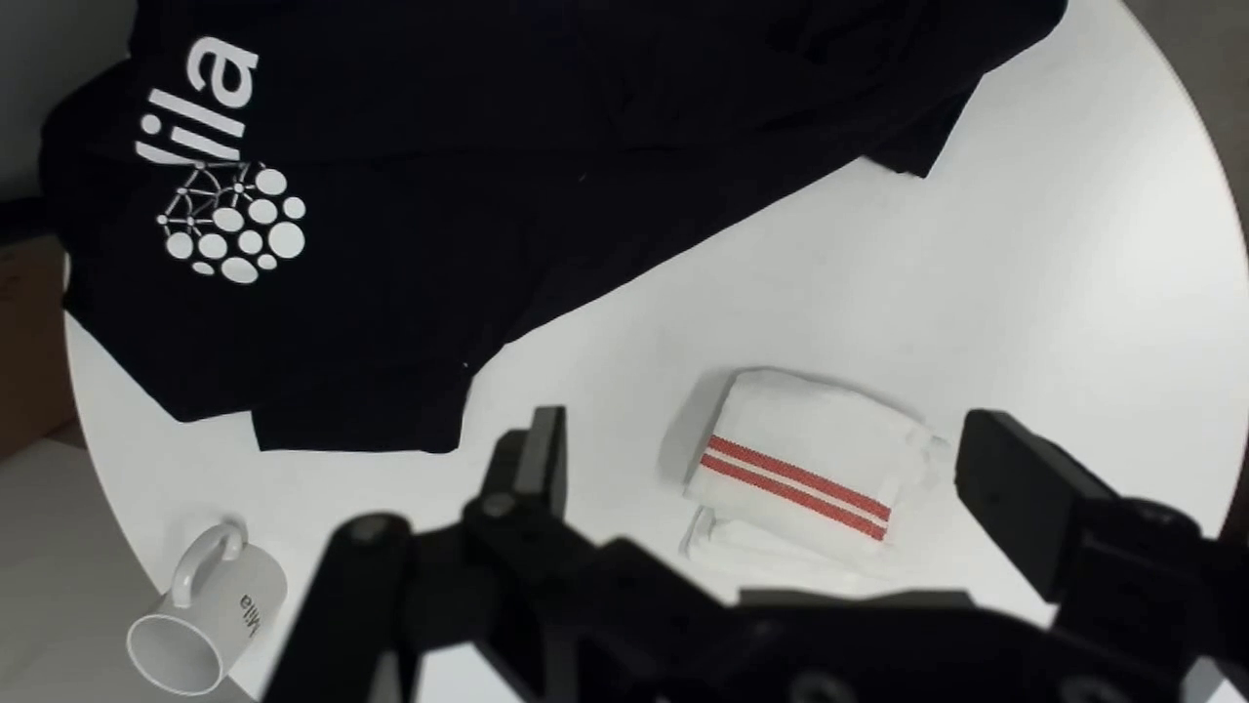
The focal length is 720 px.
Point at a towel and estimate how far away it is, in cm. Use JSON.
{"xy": [822, 467], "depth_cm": 51.8}
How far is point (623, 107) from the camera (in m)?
0.447
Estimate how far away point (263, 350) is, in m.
0.561
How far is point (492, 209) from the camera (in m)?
0.495
